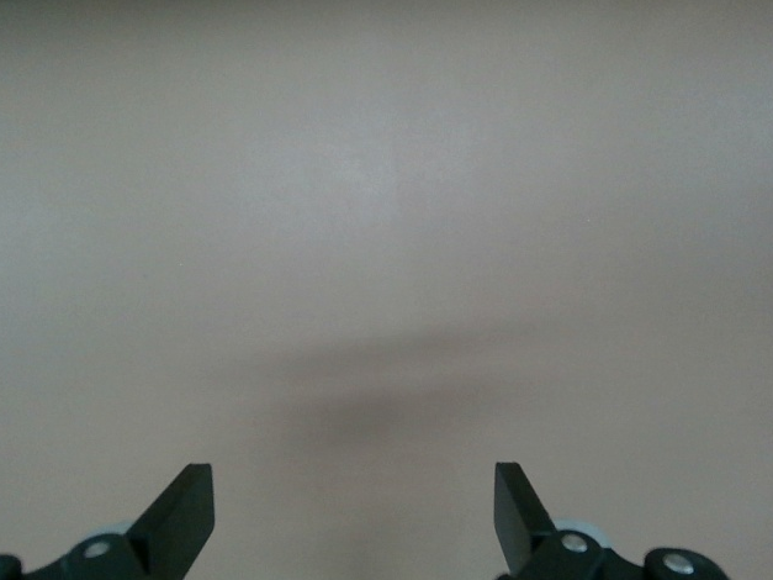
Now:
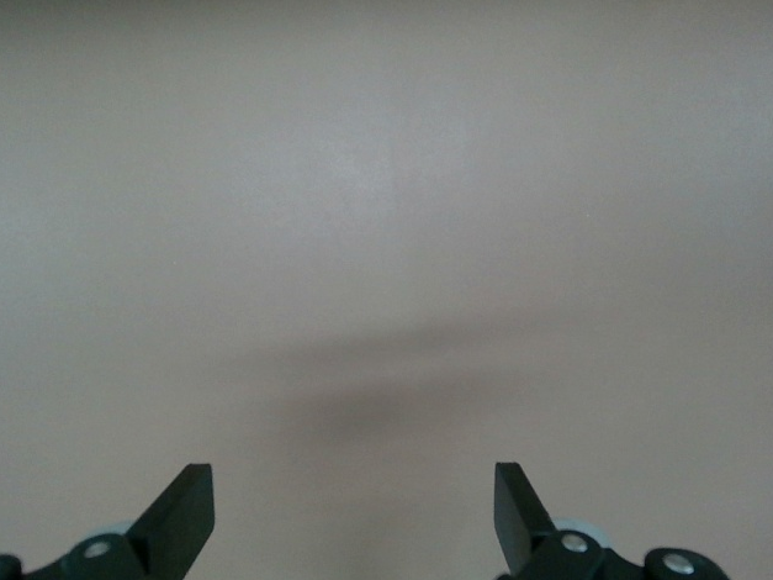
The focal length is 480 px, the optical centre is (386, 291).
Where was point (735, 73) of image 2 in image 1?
[733, 81]
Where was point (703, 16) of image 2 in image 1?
[701, 26]
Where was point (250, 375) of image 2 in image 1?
[255, 376]
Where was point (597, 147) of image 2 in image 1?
[597, 153]
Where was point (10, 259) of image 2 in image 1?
[20, 260]
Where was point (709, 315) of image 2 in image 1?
[708, 319]
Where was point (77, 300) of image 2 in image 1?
[84, 300]
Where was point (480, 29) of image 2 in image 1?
[483, 37]
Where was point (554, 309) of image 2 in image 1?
[555, 312]
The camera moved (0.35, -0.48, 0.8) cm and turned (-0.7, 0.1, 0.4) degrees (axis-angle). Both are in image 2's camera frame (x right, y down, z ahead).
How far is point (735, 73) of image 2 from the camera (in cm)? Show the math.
Same point in image 1: (733, 81)
Lens distortion: small
Corrected for the turn = (733, 81) rotated by (0.7, -0.1, -0.4) degrees = (732, 72)
Shift in x = 732 - 735 = -3 px, too small to triangulate
Depth ≈ 53.8 cm
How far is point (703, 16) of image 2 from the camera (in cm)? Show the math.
Same point in image 1: (701, 26)
Lens distortion: small
Corrected for the turn = (701, 26) rotated by (0.7, -0.1, -0.4) degrees = (700, 16)
Shift in x = 700 - 703 = -3 px, too small to triangulate
Depth ≈ 52.8 cm
